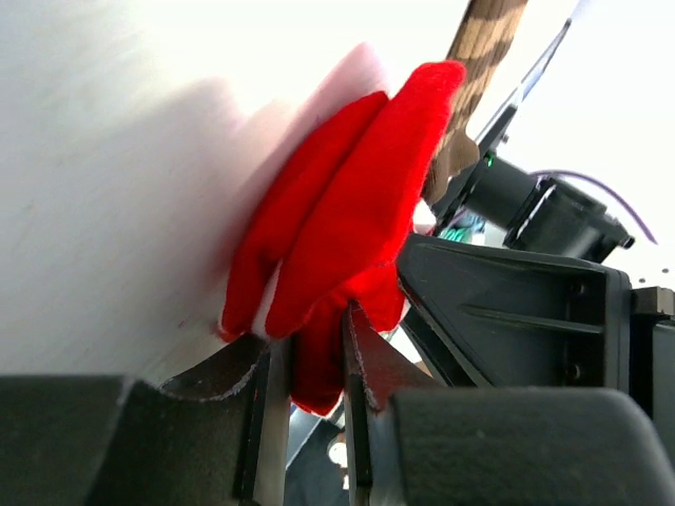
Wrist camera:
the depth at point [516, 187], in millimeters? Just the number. 407
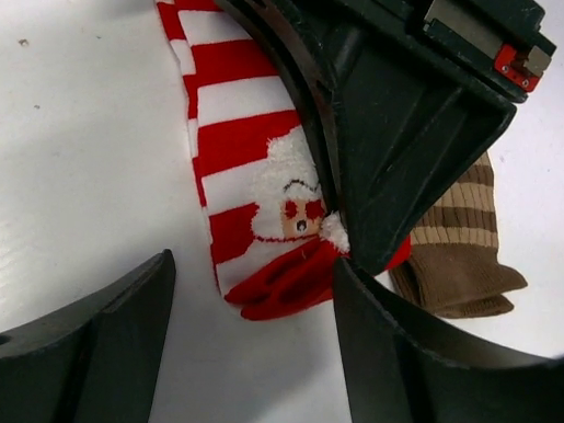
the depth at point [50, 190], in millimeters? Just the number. 141
